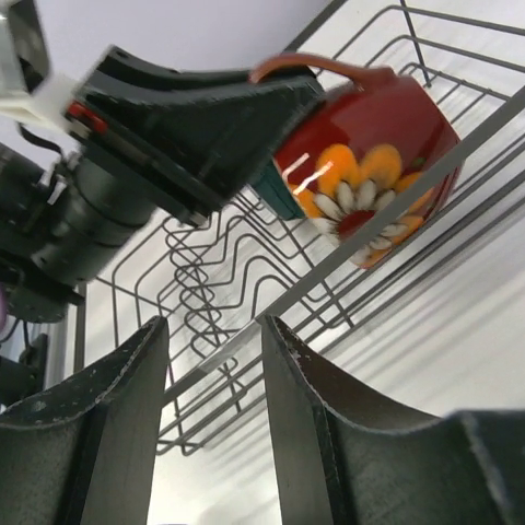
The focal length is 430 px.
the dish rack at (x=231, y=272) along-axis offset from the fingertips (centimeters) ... 20.6
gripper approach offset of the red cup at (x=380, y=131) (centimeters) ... 11.2
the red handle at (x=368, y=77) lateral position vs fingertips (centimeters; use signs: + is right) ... +8.0
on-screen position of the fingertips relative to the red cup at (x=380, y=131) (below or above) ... below
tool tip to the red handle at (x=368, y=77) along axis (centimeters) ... 14.3
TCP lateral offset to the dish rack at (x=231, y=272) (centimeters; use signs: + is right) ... +1.1
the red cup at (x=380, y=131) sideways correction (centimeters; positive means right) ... +8.3
